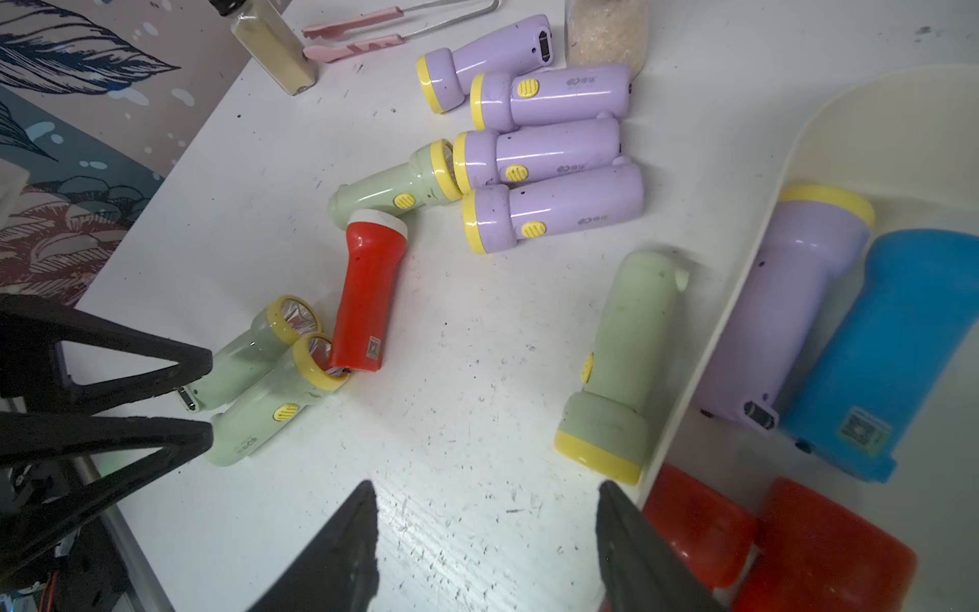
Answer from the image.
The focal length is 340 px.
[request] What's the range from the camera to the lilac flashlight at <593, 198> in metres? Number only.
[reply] 0.226
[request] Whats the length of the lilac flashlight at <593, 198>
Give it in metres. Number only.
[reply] 0.119
